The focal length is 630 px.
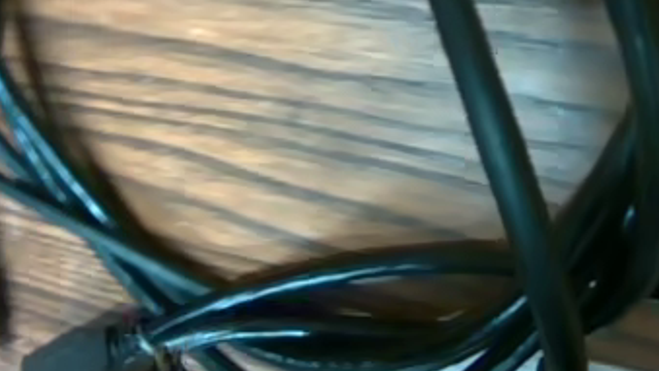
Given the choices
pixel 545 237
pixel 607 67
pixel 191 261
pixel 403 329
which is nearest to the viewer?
pixel 545 237

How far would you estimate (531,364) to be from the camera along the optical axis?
4.16 inches

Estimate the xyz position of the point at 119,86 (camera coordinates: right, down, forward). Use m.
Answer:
(-0.043, -0.020, 0.130)

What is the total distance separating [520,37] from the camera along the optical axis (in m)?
0.094

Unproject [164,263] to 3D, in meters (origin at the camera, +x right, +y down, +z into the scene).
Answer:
(-0.033, 0.016, 0.131)

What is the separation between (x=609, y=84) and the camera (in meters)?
0.090

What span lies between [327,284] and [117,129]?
0.056 meters

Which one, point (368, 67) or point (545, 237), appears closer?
point (545, 237)

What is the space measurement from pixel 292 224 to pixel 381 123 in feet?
0.090

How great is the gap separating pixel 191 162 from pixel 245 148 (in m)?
0.014

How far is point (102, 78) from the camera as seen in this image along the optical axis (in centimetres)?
13.2

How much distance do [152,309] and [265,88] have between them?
53mm

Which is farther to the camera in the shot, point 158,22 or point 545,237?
point 158,22

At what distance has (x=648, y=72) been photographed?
7.0 centimetres

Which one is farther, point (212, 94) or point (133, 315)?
point (133, 315)

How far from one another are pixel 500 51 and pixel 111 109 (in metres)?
0.081

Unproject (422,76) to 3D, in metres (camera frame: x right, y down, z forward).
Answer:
(0.015, -0.018, 0.102)

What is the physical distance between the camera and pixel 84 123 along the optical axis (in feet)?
0.449

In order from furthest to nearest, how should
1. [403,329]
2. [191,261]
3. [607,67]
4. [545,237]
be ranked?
[191,261], [403,329], [607,67], [545,237]

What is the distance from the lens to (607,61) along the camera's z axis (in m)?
0.090

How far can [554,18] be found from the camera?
9.1 cm

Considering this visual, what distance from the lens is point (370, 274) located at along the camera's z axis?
0.112 meters

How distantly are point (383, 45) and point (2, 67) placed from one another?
3.19 inches
